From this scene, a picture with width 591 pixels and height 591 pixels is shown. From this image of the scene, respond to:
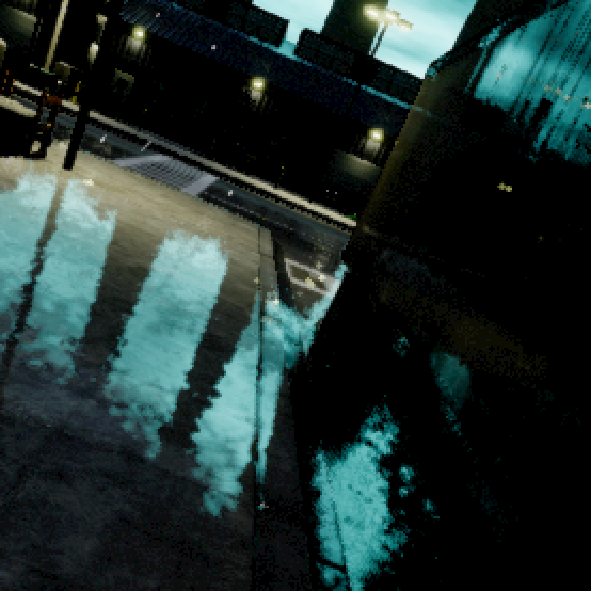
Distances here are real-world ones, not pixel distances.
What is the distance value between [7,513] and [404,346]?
123 inches

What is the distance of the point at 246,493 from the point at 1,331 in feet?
7.40

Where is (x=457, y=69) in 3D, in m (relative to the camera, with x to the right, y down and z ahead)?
(1.69, -2.39, 8.02)

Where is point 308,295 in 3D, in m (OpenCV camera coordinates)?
(0.19, 0.05, 13.30)

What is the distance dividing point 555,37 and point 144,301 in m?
4.36

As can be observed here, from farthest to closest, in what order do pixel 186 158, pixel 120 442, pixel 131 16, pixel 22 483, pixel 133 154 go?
1. pixel 131 16
2. pixel 186 158
3. pixel 133 154
4. pixel 120 442
5. pixel 22 483

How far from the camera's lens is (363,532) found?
4.93 metres

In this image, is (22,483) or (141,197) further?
(141,197)

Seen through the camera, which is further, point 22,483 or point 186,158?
point 186,158

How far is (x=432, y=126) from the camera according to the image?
26.3 ft

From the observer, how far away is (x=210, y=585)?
311 centimetres

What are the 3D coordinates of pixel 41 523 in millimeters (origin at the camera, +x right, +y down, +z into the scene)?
(-1197, 1074, 2994)

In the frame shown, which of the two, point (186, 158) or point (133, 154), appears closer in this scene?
point (133, 154)

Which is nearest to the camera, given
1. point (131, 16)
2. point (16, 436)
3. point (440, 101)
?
point (16, 436)

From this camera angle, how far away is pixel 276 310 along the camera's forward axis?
9440 mm

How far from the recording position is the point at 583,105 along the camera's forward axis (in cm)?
401

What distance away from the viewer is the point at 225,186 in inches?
1179

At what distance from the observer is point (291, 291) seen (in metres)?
12.6

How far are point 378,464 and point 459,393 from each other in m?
2.78

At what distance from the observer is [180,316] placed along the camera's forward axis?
7.27m

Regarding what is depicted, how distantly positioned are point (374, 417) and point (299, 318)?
351 centimetres

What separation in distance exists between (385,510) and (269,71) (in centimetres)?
4581

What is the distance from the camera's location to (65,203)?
415 inches
